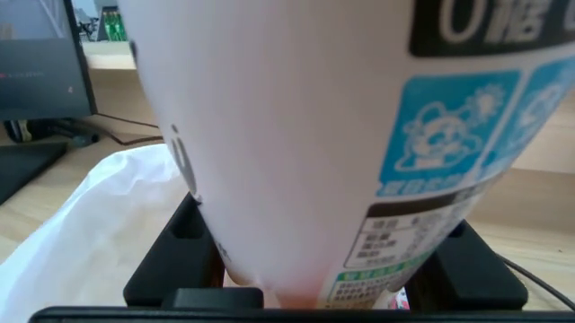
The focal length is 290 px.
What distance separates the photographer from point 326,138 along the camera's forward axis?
0.043 meters

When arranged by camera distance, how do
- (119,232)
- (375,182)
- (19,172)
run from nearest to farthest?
(375,182) → (119,232) → (19,172)

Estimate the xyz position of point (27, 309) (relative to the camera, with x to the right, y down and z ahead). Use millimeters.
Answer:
(-143, 83, 162)

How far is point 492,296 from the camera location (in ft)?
0.211

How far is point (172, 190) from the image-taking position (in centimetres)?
26.0

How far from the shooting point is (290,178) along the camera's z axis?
0.048 metres

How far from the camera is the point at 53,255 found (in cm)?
18.0

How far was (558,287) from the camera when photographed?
0.878 ft

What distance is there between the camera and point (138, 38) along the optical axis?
4.7 centimetres

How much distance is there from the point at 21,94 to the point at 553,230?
0.691m

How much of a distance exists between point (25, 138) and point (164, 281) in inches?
27.85

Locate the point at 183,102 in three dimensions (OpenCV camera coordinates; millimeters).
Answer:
(-16, -9, 47)

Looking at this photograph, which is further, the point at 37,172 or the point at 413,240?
the point at 37,172

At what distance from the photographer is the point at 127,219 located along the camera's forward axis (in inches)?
9.64

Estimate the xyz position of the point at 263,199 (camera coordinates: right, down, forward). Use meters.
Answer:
(-0.004, 0.007, 0.053)

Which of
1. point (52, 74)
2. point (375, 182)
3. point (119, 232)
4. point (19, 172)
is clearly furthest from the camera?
point (19, 172)

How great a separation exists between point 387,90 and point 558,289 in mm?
350

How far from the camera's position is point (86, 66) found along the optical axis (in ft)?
1.347

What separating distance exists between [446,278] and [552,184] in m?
0.460

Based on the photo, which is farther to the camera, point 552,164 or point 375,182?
point 552,164

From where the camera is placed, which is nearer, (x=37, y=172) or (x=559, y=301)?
(x=559, y=301)

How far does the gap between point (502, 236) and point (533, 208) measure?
79 mm

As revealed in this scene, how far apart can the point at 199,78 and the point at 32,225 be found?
1.519 ft
